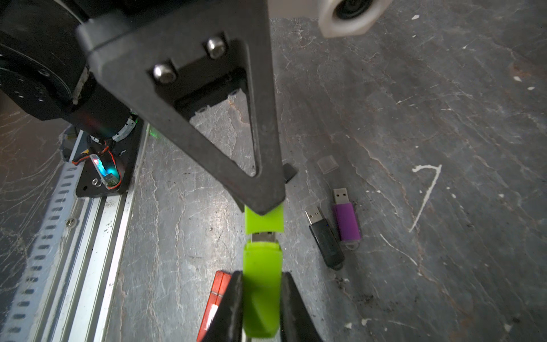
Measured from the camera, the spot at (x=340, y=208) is 18 centimetres away.
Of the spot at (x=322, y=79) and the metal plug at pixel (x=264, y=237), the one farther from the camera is the spot at (x=322, y=79).
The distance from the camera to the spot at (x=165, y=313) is 18 centimetres.
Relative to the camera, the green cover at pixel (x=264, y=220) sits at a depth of 9 centimetres.
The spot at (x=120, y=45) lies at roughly 7 centimetres from the camera.
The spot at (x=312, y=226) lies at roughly 18 centimetres from the camera.
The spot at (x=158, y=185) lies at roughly 24 centimetres from the camera.
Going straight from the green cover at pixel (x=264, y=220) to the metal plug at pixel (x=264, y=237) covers 1 centimetre.
